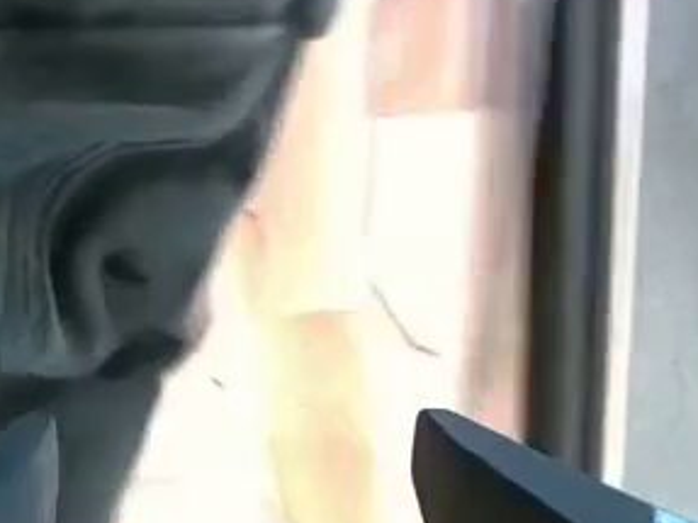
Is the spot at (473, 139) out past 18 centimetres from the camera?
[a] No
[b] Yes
[b] Yes
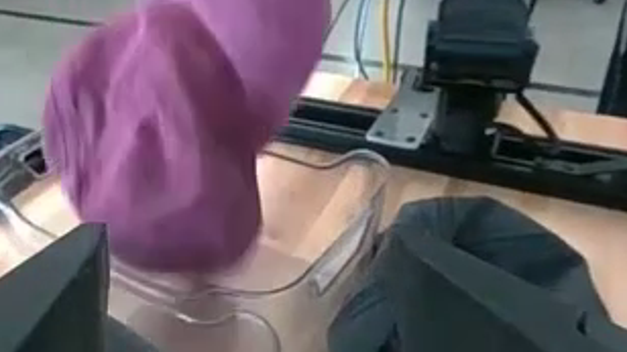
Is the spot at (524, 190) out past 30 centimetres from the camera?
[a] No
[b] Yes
[b] Yes
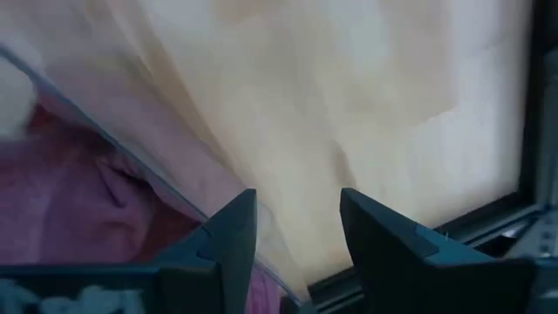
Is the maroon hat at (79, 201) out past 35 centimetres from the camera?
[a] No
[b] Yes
[a] No
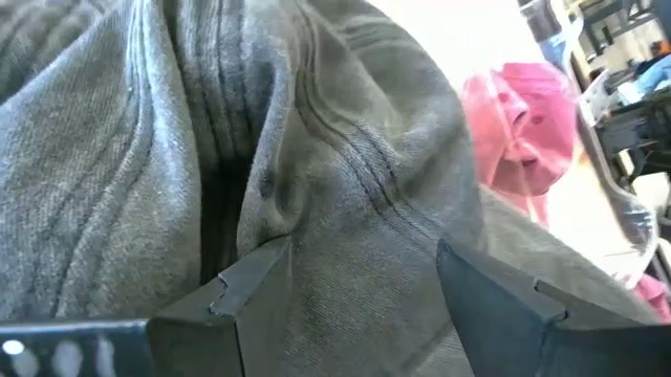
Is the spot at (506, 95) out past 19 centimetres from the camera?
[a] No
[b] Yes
[b] Yes
